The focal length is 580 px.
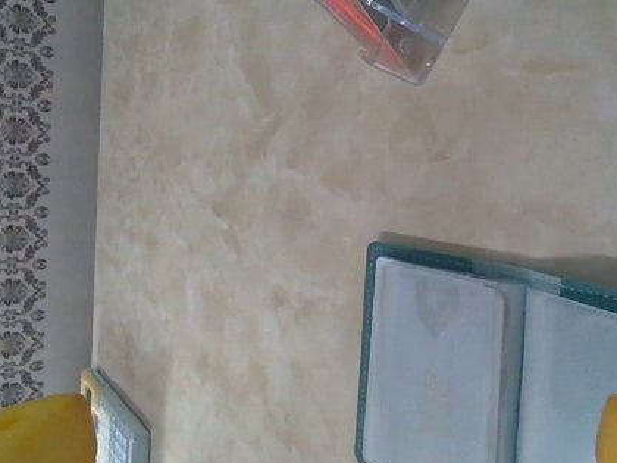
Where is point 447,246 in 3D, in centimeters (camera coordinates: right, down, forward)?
(5.8, 0.6, 23.7)

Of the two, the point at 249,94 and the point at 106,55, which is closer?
the point at 249,94

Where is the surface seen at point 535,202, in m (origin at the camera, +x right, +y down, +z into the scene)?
(0.082, -0.011, 0.203)

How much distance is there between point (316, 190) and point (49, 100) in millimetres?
471

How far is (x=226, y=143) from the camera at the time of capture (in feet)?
1.284

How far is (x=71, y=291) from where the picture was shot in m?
0.699

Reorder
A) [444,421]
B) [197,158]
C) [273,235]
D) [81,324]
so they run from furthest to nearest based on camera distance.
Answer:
[81,324] → [197,158] → [273,235] → [444,421]

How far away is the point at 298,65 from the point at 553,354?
20.8 cm

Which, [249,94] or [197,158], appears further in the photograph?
[197,158]

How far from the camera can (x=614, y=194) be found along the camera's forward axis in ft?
0.587

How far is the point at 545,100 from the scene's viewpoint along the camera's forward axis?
198mm

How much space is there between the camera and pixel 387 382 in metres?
0.252

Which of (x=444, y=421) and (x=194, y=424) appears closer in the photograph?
(x=444, y=421)

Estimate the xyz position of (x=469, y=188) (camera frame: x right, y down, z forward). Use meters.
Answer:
(0.064, -0.017, 0.227)

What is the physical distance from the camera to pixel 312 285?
0.315 meters

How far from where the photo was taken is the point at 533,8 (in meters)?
0.200

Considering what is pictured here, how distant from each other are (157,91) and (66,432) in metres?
0.437

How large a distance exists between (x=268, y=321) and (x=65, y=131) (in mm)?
439

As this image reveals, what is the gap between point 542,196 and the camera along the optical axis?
0.656 feet

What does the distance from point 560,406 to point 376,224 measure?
116 mm

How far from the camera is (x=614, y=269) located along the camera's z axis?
0.180m

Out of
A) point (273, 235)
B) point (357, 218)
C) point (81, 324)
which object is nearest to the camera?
point (357, 218)

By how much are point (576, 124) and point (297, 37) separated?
180 millimetres
